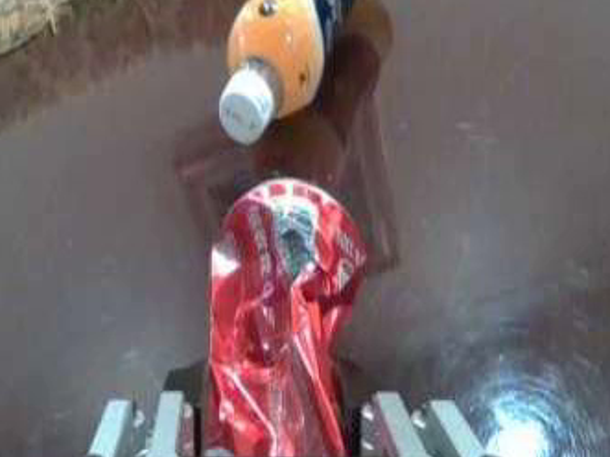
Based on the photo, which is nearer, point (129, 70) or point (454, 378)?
point (454, 378)

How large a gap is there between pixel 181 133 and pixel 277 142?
0.093m

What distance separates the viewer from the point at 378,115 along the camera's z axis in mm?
404

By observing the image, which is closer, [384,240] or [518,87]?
[384,240]

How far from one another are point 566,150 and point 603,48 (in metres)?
0.087

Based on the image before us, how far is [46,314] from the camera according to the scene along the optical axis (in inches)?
14.09

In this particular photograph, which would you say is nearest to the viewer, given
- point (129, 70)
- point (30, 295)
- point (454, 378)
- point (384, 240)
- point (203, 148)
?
point (454, 378)

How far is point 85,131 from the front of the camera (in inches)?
20.23

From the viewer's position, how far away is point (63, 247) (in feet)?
1.323

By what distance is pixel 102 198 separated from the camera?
0.432 meters

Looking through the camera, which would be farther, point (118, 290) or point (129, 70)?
point (129, 70)

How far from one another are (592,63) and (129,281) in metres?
0.298

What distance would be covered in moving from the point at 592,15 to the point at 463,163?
0.145 meters

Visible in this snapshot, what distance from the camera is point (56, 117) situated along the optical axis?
555mm

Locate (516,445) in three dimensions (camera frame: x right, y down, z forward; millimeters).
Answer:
(78, 60, 235)

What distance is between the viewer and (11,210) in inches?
18.07

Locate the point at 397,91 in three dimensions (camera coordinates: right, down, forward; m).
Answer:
(0.062, -0.072, 0.419)

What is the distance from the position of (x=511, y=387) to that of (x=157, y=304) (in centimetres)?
18.9

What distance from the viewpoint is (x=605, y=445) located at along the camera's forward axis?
0.228 m

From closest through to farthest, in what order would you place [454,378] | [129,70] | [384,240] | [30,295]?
[454,378] < [384,240] < [30,295] < [129,70]

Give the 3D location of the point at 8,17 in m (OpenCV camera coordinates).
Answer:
(-0.583, -0.311, 1.102)

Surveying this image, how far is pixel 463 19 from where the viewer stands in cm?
46.0

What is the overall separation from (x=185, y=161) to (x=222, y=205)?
69mm
